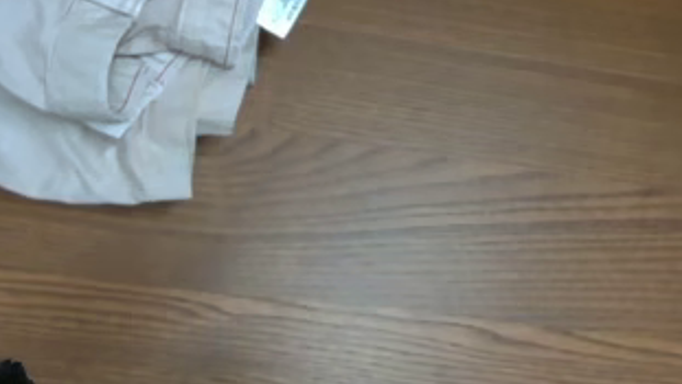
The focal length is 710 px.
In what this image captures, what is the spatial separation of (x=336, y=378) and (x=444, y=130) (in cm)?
20.2

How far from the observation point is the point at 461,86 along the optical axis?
0.563m

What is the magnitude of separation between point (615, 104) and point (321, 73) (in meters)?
0.247

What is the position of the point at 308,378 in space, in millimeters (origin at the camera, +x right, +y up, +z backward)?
(-22, -128, -503)

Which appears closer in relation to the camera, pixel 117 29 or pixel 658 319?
pixel 117 29

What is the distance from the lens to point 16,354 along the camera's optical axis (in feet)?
1.574

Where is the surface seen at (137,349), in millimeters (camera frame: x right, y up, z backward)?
(-135, -105, -490)

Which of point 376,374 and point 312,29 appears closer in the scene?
point 376,374

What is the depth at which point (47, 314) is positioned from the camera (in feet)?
1.597

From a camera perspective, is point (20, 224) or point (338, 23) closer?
point (20, 224)

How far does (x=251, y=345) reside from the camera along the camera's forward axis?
1.645 feet

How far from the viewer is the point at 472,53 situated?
0.570 m

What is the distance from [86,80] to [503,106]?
0.314 metres

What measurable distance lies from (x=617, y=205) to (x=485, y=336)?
0.154m

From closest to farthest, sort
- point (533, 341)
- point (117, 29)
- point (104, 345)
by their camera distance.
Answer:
point (117, 29) → point (104, 345) → point (533, 341)

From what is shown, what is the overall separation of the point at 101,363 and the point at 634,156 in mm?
432

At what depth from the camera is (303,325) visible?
50.9 cm

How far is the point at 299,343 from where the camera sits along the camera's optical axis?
506 millimetres

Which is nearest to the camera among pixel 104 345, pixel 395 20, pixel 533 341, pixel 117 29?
pixel 117 29

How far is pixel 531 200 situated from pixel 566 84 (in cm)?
10.6

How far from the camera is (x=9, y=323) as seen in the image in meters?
0.482

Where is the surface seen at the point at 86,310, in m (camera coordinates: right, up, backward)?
(-0.169, -0.078, -0.491)

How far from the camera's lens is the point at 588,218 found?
0.556 m
